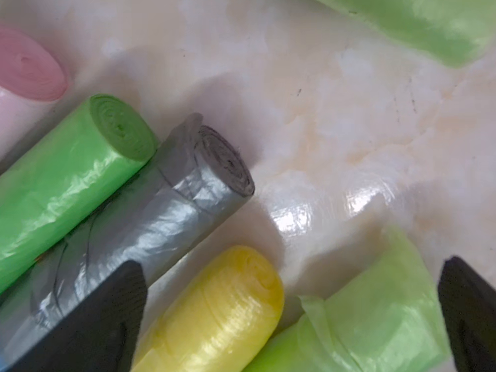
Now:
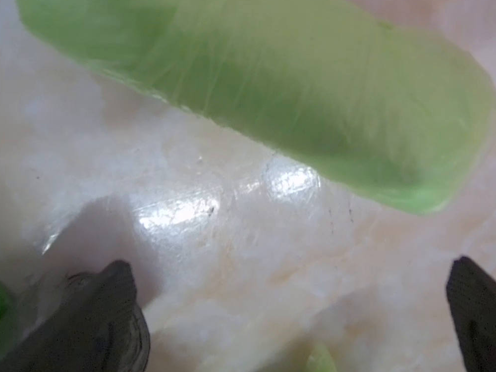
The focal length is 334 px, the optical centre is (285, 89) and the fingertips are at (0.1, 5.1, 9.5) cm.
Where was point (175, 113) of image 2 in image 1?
[275, 11]
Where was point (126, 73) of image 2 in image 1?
out of view
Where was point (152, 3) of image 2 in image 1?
out of view
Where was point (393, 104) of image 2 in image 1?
out of view
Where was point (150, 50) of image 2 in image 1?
out of view
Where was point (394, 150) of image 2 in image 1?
[431, 6]
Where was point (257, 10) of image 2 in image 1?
out of view
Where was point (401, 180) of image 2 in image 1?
[438, 29]
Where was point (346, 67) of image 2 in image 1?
out of view
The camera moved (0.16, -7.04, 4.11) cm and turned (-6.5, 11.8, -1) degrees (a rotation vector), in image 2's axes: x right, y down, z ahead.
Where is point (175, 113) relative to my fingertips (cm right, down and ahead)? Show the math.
In image 1: (275, 11)
Lens distortion: small
Corrected for the turn = (275, 11) rotated by (6.5, -11.8, 1) degrees = (205, -34)
Parallax in y = -34 - 113 = -147 px
Pixels from centre = -34 - 89 = -123 px
Depth = (focal length · move down - pixels from centre · move ahead) / parallax = (334 · (-7.04) - (-123) · 4.11) / (-147) = (-2351.36 - (-505.53)) / (-147) = -1845.83 / (-147) = 12.6 cm
Right of the camera = (x - centre x) · depth / focal length = (175 - 285) · 12.6 / 334 = -4.1 cm
Down from the camera = (y - centre y) · depth / focal length = (113 - 89) · 12.6 / 334 = 0.9 cm
Offset = (right, down, depth) - fingertips = (-4.1, 0.9, 12.6) - (0.1, 5.1, 9.5) = (-4.2, -4.2, 3.1) cm
Between the fingers? no
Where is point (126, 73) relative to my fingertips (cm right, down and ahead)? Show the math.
In image 1: out of view, so can't triangulate
Depth by eye ≈ 8.7 cm
Right of the camera = (x - centre x) · depth / focal length = (126 - 285) · 8.7 / 334 = -4.1 cm
Down from the camera = (y - centre y) · depth / focal length = (73 - 89) · 8.7 / 334 = -0.4 cm
Offset = (right, down, depth) - fingertips = (-4.1, -0.4, 8.7) - (0.1, 5.1, 9.5) = (-4.2, -5.5, -0.8) cm
Between the fingers? no
